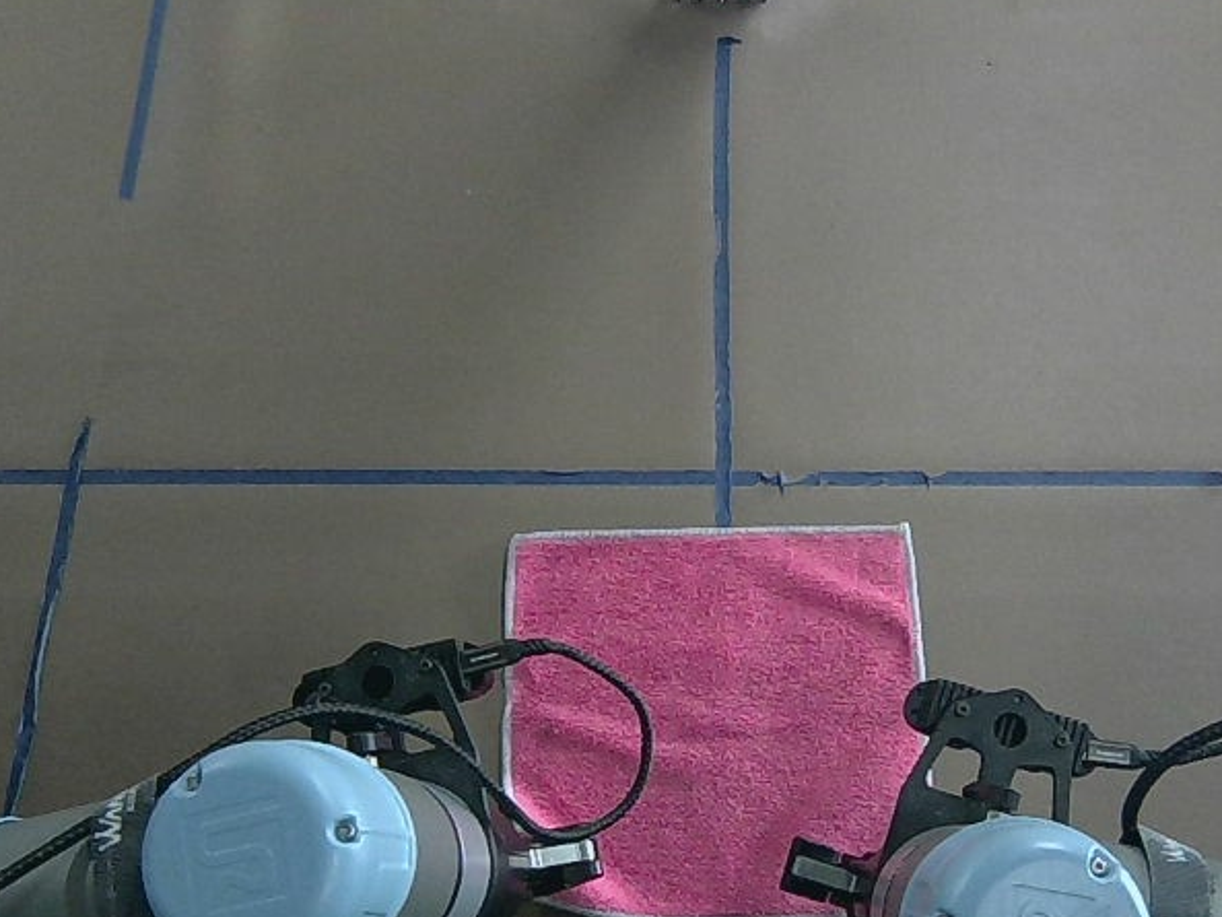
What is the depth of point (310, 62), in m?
1.017
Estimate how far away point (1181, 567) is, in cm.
88.1
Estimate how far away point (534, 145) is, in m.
0.984
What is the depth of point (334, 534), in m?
0.886
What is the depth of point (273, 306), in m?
0.937
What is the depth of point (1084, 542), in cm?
88.8
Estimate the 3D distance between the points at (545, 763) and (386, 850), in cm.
35.2
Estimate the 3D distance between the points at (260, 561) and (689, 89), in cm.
44.1
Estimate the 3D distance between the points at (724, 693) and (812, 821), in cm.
9.3
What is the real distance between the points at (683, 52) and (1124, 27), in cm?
31.5
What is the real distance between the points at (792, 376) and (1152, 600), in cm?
26.7
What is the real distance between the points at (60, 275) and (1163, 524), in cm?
72.8
